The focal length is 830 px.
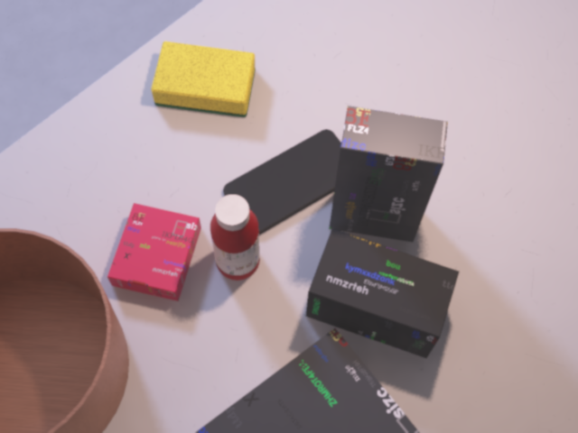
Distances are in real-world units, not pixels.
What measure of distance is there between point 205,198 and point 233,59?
0.161m

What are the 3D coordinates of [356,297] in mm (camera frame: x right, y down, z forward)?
(62, 75, 760)

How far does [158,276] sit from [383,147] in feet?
0.862

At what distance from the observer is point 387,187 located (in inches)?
30.01

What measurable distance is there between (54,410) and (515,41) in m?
0.657

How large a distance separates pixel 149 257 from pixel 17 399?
180mm

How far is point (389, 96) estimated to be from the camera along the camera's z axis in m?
0.941

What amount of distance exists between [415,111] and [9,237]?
17.94 inches

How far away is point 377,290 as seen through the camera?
2.503 ft

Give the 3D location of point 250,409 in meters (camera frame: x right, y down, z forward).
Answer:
(-0.035, 0.177, 0.757)

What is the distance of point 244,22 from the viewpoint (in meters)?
0.981

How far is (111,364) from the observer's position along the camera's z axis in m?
0.718

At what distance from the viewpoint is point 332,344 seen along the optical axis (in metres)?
0.784

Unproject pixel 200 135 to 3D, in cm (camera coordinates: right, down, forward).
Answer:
(-9.7, -8.9, 91.5)

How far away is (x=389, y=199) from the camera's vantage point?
30.90 inches

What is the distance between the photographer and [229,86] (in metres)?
0.904

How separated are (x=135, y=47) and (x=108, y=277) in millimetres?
1262

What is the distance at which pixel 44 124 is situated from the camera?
0.918m
